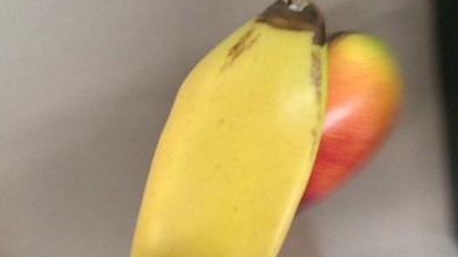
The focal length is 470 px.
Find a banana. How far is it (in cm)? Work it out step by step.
Location: (232, 164)
Edge pixels: (140, 209), (275, 253)
Size in the image = sqrt((275 - 140)^2 + (253 - 209)^2) = 142 px
Real size: about 3.3 cm
Distance = focal length * real size / size in the image = 470 * 3.3 / 142 = 10.9 cm
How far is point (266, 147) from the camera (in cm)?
10.0
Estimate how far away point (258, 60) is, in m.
0.098
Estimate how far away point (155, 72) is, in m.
0.272
